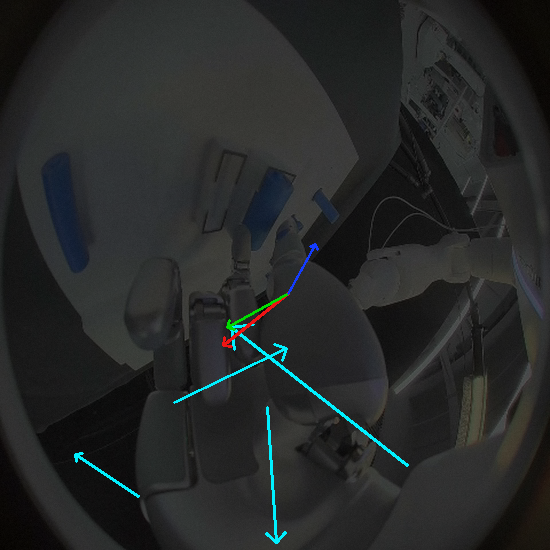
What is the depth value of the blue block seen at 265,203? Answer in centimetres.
11.7
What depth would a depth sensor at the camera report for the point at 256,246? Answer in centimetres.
14.7
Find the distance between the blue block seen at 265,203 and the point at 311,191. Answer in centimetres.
12.3
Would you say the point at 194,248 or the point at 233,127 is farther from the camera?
point at 194,248
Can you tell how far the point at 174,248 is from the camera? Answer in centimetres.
11.4
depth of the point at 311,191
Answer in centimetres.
20.8
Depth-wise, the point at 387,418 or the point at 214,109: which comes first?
point at 214,109
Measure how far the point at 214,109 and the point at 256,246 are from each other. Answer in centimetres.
10.0
